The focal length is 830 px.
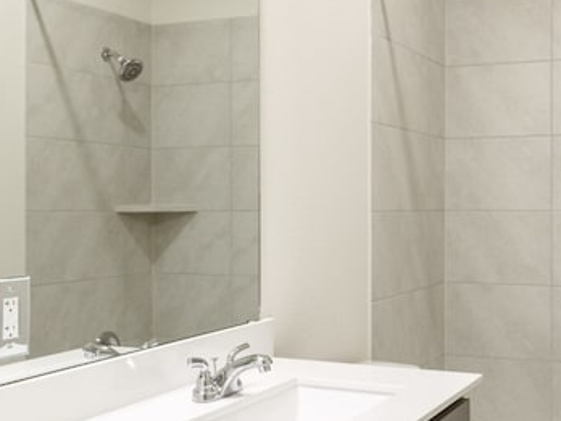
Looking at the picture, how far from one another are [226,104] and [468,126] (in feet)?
4.93

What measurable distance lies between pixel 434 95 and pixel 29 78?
2084 millimetres

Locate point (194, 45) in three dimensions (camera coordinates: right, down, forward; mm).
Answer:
(-206, -397, 2051)

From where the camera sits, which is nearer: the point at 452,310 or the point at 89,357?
the point at 89,357

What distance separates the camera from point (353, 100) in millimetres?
2644

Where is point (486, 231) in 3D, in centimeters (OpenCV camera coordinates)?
(85, 9, 335)

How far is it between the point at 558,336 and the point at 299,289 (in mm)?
1366

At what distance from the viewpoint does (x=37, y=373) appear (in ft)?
5.06

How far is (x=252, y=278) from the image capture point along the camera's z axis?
231 centimetres

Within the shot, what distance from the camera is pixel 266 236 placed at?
239 centimetres

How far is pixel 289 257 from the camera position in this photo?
2386mm

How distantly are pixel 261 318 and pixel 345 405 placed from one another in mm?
524

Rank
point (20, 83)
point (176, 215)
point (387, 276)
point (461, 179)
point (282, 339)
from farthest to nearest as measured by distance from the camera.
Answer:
1. point (461, 179)
2. point (387, 276)
3. point (282, 339)
4. point (176, 215)
5. point (20, 83)

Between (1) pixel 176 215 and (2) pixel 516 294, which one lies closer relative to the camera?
(1) pixel 176 215

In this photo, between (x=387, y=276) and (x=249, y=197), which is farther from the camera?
(x=387, y=276)

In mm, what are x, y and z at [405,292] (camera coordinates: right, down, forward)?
(460, 303, 3020)

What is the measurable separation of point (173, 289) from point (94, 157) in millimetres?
411

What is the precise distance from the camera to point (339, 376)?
1.97m

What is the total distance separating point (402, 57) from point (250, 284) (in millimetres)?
1152

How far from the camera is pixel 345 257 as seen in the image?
2.57m

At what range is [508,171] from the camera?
10.9ft

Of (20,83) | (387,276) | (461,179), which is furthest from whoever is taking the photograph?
(461,179)

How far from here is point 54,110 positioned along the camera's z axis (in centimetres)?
159
